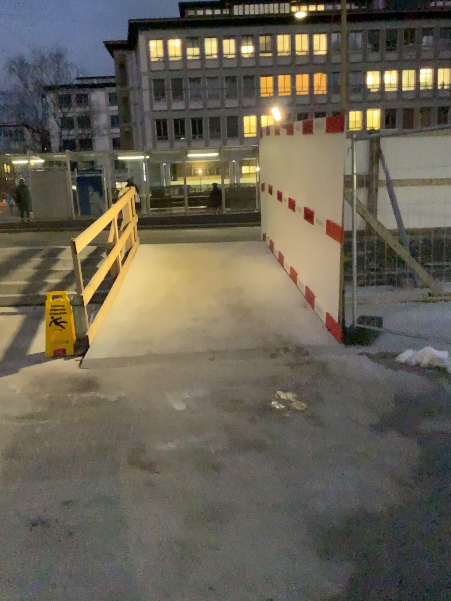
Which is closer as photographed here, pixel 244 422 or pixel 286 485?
pixel 286 485

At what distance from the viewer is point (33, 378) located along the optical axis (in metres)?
4.20

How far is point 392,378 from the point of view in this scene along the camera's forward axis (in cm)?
388

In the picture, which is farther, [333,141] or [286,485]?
[333,141]

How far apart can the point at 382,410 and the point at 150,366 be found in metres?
1.99

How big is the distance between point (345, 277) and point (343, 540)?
9.99 feet

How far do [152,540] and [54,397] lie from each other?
189cm

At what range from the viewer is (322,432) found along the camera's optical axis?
3086mm

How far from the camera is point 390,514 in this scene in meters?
2.29

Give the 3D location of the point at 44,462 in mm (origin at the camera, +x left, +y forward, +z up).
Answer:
(1030, 2846, -966)

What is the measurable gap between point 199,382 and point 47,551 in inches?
76.3

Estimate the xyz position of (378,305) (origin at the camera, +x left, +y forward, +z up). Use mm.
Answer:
(-1524, 4930, -112)

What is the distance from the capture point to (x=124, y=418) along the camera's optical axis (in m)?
3.38

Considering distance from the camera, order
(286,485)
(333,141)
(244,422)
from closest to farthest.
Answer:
(286,485)
(244,422)
(333,141)

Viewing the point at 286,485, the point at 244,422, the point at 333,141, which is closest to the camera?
the point at 286,485

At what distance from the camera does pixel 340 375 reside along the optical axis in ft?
13.0

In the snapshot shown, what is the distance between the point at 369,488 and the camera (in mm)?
2494

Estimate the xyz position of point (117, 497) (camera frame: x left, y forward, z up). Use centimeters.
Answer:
(54, 249, -102)

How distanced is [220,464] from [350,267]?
2675 mm

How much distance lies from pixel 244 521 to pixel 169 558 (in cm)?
39

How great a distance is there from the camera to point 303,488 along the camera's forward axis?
2512 millimetres

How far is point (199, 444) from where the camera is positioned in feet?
9.87
